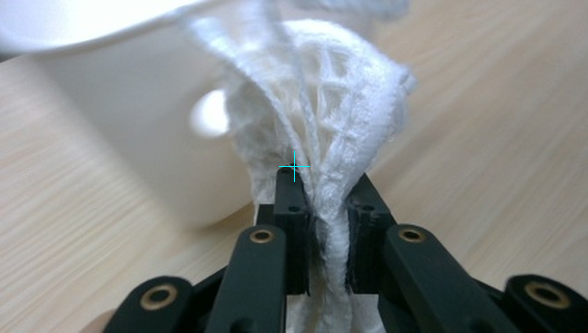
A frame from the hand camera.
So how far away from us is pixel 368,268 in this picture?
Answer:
7.9 cm
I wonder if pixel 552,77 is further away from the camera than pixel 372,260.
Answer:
Yes
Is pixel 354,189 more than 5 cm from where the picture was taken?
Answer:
Yes
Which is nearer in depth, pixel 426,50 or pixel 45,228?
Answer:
Pixel 45,228
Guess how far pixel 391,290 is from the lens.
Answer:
7.0 cm
